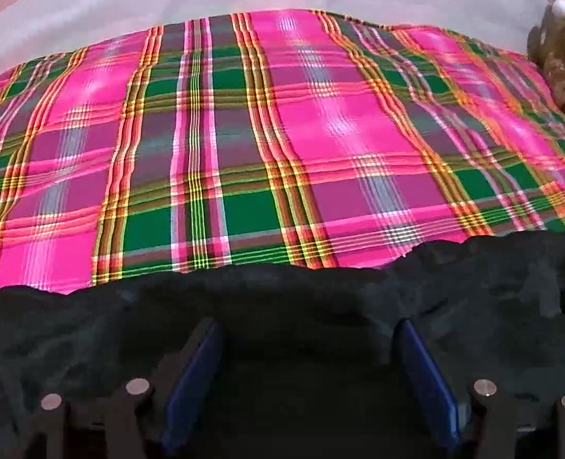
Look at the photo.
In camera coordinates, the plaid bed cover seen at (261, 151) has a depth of 26.4 centimeters.
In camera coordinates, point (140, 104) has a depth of 29.6 centimeters.
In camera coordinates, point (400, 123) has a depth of 30.2 centimeters.
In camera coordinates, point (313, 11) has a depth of 46.8 centimeters.
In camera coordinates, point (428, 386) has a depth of 7.7 centimeters.
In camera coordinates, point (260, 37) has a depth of 39.9 centimeters.
